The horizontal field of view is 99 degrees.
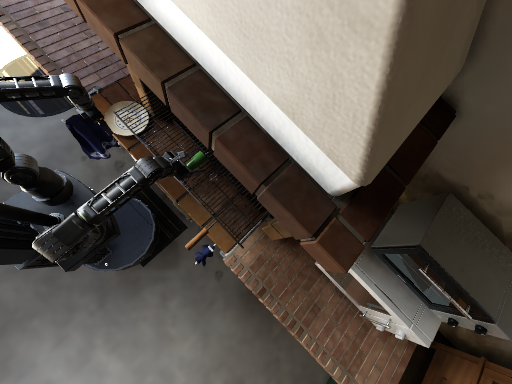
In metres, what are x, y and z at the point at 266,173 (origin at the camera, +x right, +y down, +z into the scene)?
(0.024, -0.043, 0.505)

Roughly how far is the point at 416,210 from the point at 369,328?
0.754 meters

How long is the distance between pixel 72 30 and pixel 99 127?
0.566 m

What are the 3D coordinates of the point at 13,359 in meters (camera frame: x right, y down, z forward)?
(-1.730, 1.195, 1.550)

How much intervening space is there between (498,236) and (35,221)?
193.7cm

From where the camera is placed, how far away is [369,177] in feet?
1.403

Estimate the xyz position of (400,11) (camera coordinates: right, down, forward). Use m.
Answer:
(0.183, -0.229, 0.276)

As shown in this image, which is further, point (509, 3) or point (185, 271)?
point (185, 271)

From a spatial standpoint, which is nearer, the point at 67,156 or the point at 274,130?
the point at 274,130

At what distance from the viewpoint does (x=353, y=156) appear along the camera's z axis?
0.409 meters

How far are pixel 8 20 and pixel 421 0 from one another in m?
2.033

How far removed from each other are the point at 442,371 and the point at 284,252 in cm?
140.0

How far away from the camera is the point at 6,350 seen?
1555 mm

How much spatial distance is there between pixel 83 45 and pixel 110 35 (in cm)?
114.3

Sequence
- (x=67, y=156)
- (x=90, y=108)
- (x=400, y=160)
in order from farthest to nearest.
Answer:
(x=67, y=156) > (x=90, y=108) > (x=400, y=160)

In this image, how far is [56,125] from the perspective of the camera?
80.44 inches

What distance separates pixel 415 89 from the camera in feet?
1.310

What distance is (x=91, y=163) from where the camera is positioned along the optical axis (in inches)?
79.52

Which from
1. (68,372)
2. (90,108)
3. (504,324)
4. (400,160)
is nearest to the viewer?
(400,160)

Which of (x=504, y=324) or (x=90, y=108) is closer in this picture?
(x=504, y=324)

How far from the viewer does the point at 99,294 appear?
69.40 inches

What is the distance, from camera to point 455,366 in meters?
1.421

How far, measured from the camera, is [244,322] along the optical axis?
1.939m
